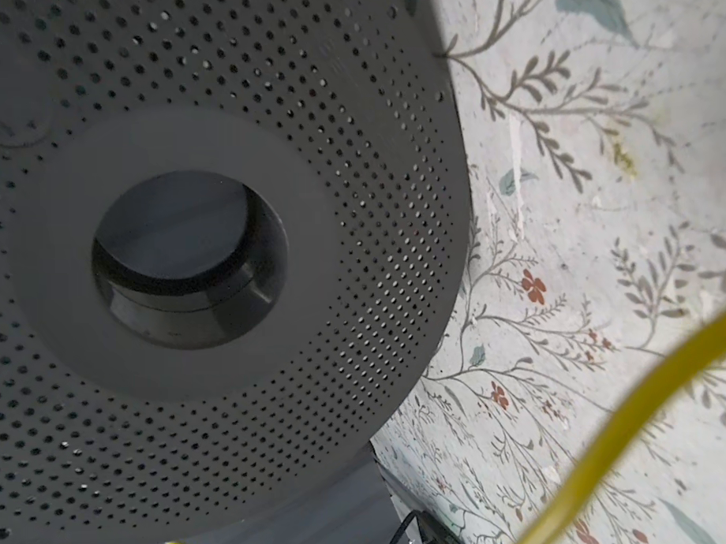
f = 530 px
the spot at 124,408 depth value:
18.8 cm
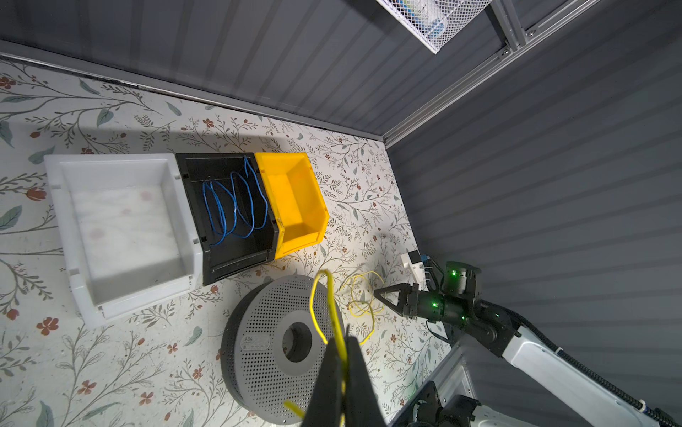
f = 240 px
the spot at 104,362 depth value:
29.1 cm
